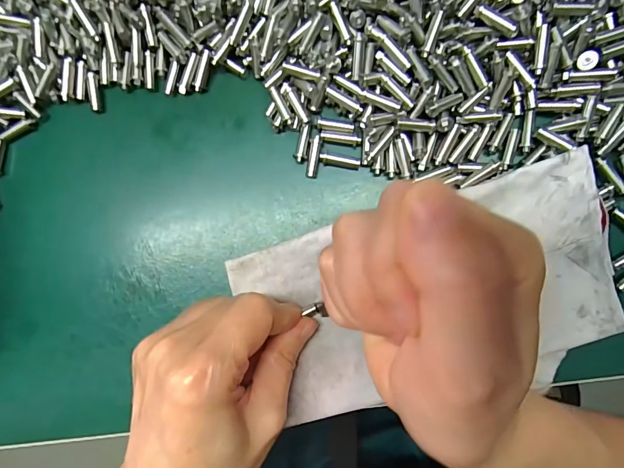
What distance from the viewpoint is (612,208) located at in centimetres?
18.6

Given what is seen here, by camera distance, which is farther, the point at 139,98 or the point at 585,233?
the point at 139,98

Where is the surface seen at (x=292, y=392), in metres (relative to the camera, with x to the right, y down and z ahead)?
(-0.010, 0.081, 0.199)

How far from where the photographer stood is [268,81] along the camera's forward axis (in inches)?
7.84

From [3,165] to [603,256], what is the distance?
319 millimetres

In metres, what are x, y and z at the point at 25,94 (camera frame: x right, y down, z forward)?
(-0.159, -0.077, 0.216)

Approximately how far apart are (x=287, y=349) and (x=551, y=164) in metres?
0.15

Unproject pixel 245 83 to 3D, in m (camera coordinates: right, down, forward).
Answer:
(-0.036, -0.081, 0.211)

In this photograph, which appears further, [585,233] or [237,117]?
[237,117]

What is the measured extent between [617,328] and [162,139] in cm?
25.1

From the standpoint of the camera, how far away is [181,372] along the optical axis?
14.0cm

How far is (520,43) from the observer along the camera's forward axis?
0.18 meters

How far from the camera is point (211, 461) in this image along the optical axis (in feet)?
0.48

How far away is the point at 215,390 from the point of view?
0.463 ft

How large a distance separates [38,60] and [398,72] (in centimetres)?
19.3

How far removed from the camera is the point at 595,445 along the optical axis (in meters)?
0.15

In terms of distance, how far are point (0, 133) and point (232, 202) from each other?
138mm

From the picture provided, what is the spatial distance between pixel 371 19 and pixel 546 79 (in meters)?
0.09

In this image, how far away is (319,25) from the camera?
0.19 meters

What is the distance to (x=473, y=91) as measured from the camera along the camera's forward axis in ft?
0.61
